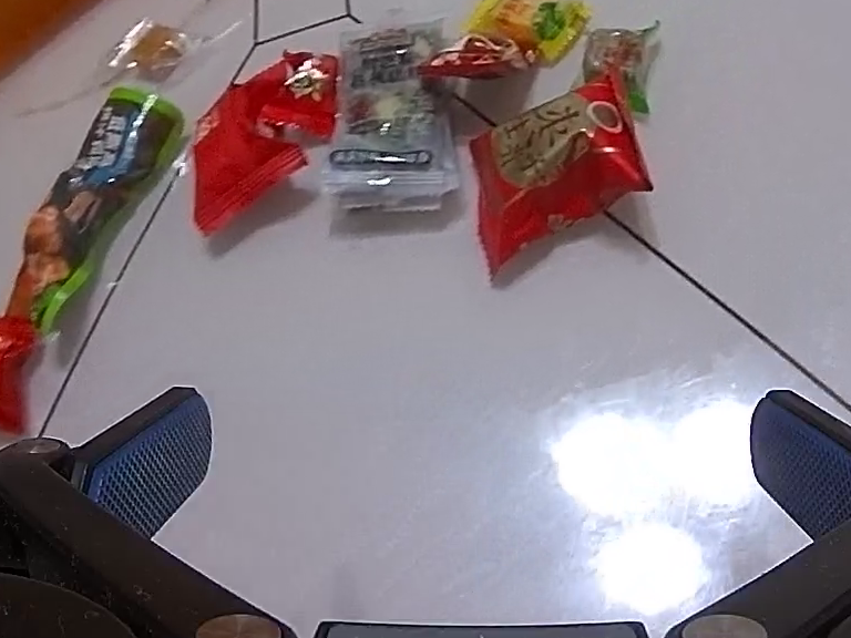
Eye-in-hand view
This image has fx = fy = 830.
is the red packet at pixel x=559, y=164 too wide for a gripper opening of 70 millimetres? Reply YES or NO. NO
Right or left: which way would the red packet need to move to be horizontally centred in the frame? Left
